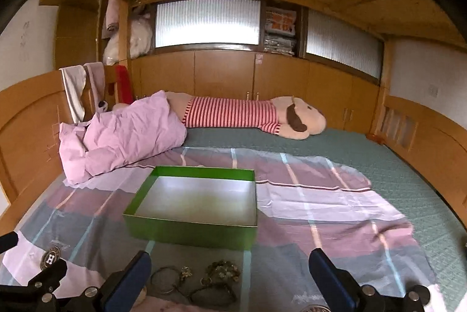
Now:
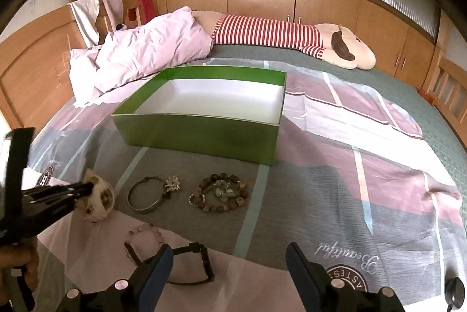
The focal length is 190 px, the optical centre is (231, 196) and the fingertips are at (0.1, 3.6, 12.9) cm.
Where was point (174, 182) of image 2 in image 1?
[187, 271]
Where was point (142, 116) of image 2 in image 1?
[150, 219]
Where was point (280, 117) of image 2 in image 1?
[256, 217]
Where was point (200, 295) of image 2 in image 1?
out of view
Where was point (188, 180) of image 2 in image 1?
[196, 268]
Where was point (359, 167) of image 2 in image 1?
[315, 236]
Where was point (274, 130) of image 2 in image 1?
[253, 229]
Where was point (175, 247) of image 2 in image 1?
out of view
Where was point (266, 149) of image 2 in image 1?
[248, 241]
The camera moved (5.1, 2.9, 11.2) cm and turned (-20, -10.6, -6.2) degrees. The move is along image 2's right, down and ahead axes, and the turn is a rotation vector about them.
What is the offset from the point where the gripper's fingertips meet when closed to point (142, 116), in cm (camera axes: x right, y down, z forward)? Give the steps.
Same point in image 1: (150, 219)
Lens distortion: too large to triangulate
Depth ≈ 23.9 cm
Right of the camera ≈ -13.0 cm
Down from the camera ≈ -11.8 cm
Offset = (right, down, depth) - fingertips = (-13.0, -11.8, 23.9) - (0.1, 3.6, 12.9) = (-13.1, -15.4, 11.0) cm
Between the fingers? no
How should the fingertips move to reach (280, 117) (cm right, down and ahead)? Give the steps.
Same point in image 1: (256, 217)
Lens distortion: too large to triangulate
Depth ≈ 21.3 cm
Right of the camera ≈ 6.0 cm
Down from the camera ≈ -9.7 cm
Offset = (right, down, depth) - fingertips = (6.0, -9.7, 21.3) - (0.1, 3.6, 12.9) = (5.9, -13.3, 8.4) cm
Between the fingers? no
